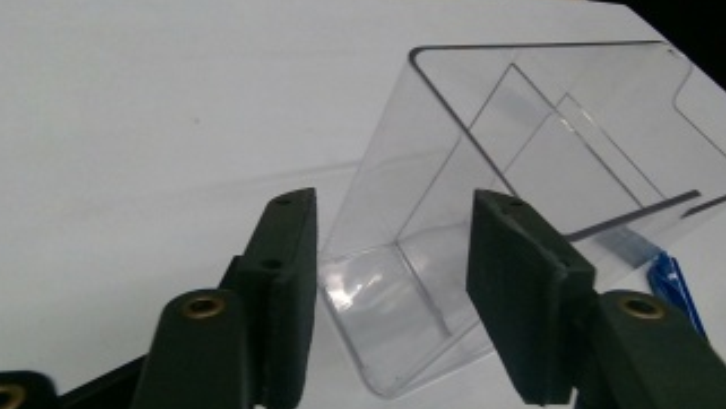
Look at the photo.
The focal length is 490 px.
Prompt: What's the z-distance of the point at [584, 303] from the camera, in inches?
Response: ~3 in

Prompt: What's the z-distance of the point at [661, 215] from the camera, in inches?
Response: ~5 in

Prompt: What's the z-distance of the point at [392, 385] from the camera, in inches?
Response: ~7 in

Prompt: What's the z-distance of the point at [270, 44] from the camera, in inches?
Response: ~11 in

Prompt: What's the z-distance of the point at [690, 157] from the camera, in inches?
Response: ~7 in

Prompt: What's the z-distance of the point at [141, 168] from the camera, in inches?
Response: ~8 in

